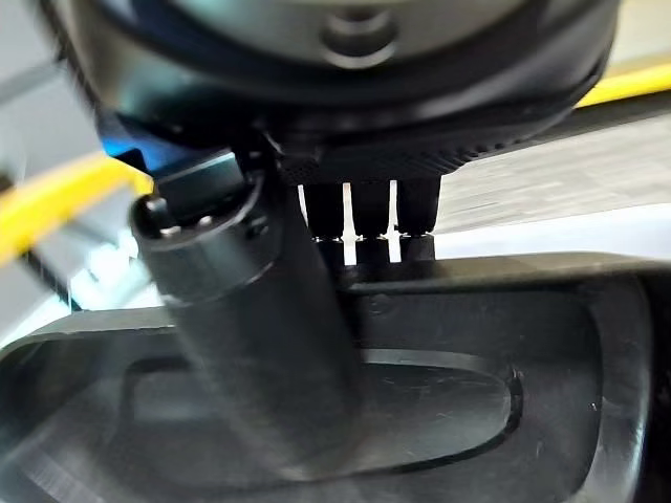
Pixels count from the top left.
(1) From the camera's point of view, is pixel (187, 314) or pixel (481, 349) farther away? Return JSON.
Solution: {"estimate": "pixel (481, 349)"}
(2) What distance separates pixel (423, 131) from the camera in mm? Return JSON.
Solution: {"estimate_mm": 56}
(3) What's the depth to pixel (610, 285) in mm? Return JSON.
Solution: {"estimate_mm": 94}
